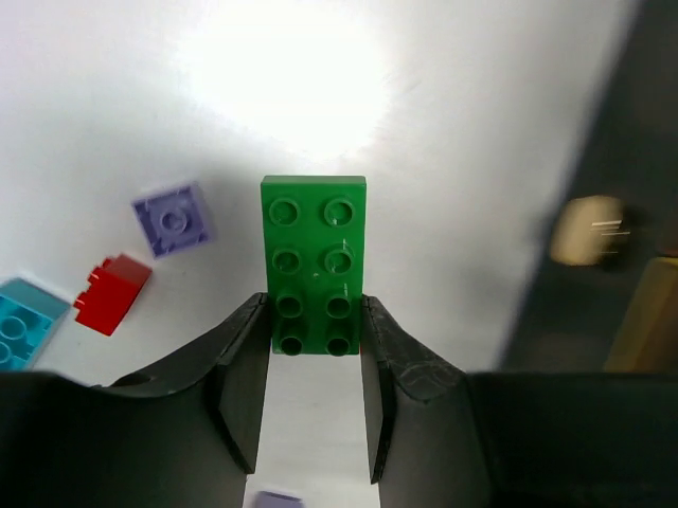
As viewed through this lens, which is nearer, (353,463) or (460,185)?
(460,185)

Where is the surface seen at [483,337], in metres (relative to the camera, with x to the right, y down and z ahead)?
(0.107, 0.055, 0.291)

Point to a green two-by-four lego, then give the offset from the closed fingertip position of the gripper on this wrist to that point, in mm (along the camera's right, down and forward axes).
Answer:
(315, 249), offset (0, -20, -12)

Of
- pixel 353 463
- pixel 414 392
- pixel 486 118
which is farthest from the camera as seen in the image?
pixel 353 463

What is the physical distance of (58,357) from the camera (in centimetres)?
24.1

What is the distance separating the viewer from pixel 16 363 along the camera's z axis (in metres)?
0.217

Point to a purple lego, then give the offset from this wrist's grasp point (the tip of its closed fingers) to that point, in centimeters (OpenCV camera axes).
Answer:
(172,221), offset (-7.7, -3.6, 6.5)

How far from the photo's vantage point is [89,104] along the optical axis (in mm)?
209

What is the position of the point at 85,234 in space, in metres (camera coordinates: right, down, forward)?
(-0.134, -0.013, 0.225)

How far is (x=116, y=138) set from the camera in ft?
0.706

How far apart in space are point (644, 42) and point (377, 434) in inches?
10.92

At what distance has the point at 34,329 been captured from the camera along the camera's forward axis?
21.4 centimetres

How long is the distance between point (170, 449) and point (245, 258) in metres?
0.191

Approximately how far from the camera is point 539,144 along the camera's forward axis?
25.9 centimetres

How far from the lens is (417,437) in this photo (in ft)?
0.168

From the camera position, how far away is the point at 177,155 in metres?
0.223

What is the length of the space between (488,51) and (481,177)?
7.2 cm

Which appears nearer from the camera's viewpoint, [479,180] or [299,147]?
[299,147]

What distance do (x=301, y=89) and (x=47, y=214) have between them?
15.1 centimetres
